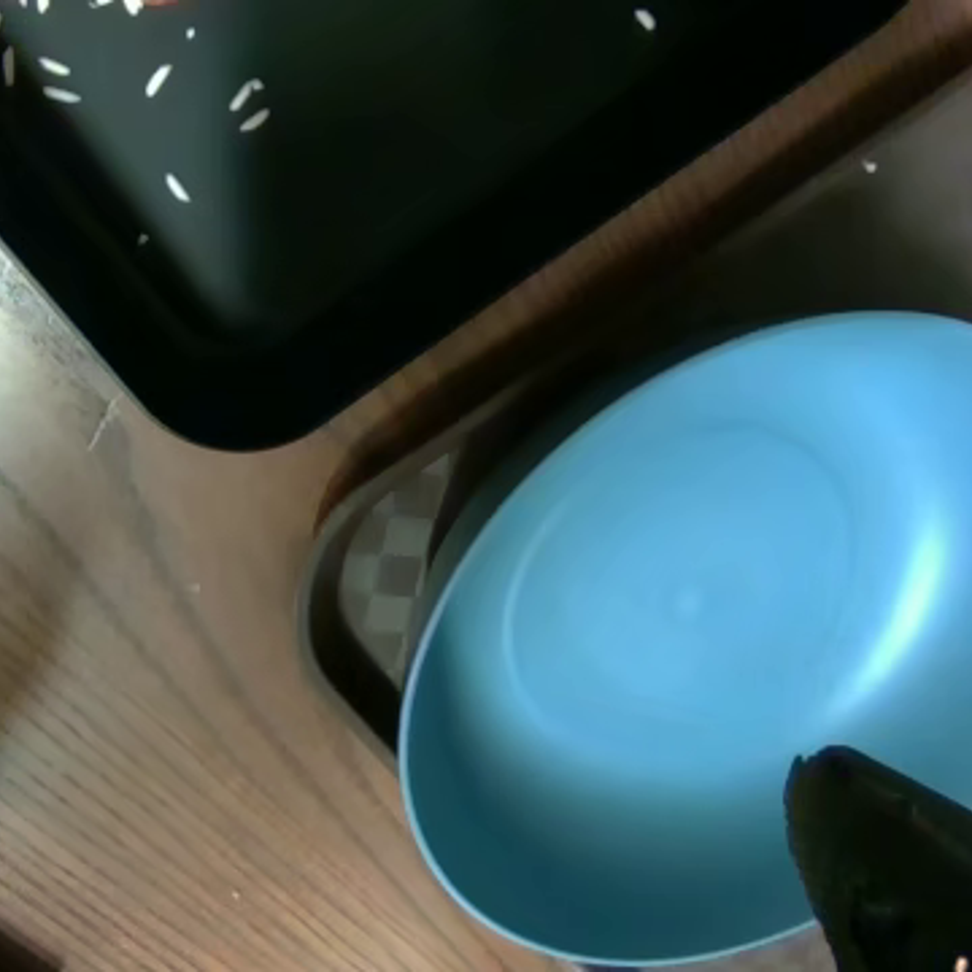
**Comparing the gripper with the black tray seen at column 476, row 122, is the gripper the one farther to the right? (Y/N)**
N.

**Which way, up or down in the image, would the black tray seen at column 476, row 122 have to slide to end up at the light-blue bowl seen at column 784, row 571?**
Down.

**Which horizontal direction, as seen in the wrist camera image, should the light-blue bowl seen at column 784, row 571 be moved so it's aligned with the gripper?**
Left.

